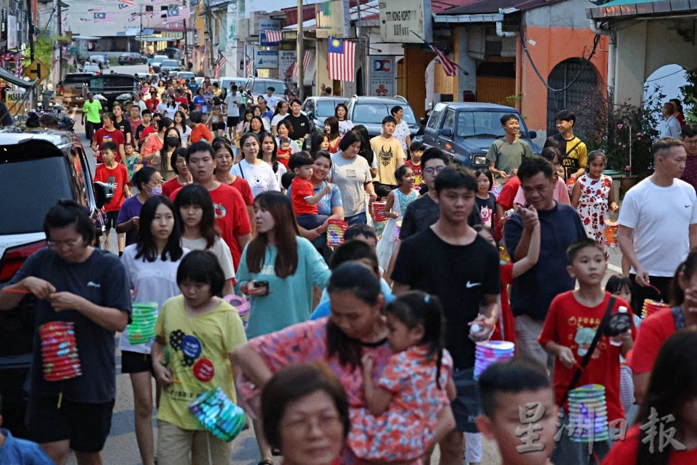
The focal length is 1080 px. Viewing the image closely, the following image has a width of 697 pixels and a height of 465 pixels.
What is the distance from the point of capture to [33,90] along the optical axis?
3456cm

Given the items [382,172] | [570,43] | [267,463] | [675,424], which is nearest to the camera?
[675,424]

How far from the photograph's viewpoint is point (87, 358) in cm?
543

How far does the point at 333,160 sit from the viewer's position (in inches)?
438

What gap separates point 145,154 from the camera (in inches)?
574

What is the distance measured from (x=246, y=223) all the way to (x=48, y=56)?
3756 cm

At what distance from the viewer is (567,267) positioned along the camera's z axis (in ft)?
20.6

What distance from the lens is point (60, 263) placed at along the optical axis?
5445mm

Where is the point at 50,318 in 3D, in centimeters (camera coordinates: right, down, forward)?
(-150, 43, 543)

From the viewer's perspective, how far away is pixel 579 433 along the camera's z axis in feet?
17.3

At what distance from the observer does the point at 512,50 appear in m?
29.5

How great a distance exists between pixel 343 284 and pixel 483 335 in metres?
1.57

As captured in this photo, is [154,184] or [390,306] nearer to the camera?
[390,306]

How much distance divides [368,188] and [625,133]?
958cm

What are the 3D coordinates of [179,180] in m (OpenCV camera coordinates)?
(-1.46, -0.45, 9.35)

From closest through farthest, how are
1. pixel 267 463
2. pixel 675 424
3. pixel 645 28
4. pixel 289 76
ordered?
pixel 675 424 → pixel 267 463 → pixel 645 28 → pixel 289 76

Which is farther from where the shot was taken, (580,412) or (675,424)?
(580,412)

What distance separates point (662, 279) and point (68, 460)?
14.0ft

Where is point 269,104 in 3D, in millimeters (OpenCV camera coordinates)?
(-2402, -3912, 32906)

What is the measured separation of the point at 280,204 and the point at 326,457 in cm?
344

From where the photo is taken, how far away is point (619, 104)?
2028cm

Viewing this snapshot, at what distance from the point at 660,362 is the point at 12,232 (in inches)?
190

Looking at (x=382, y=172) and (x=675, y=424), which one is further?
(x=382, y=172)
